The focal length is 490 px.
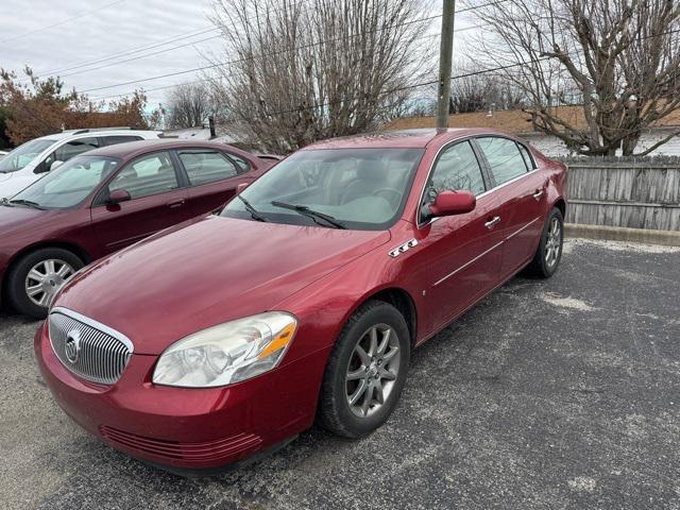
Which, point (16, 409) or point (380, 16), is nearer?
point (16, 409)

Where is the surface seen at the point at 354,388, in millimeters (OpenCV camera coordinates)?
(75, 696, 2566)

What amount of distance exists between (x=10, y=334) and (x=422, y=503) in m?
3.88

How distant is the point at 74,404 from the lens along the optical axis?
7.30ft

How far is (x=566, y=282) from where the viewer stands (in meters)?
4.97

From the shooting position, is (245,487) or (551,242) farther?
(551,242)

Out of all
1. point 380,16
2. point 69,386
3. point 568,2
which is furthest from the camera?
point 380,16

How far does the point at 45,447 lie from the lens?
2.68 m

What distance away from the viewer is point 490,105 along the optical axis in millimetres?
15266

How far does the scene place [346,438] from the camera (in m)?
2.56

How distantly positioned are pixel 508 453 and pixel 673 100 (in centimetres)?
1050

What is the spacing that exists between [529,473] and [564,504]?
21 centimetres

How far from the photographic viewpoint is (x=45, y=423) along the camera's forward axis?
292cm

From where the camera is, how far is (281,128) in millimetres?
13430

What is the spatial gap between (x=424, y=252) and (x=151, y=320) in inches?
61.0

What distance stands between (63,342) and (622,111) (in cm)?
1140

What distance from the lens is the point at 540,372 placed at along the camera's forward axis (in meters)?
3.22

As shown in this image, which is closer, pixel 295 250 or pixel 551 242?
pixel 295 250

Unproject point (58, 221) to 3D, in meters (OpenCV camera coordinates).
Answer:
(-2.62, -0.31, 4.59)

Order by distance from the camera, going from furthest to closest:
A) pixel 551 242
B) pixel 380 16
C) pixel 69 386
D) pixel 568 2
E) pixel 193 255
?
pixel 380 16
pixel 568 2
pixel 551 242
pixel 193 255
pixel 69 386

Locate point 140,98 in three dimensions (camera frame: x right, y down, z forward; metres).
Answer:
(-11.53, -9.07, 28.47)

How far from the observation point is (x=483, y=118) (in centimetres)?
2983

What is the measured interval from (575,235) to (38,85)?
3103 centimetres
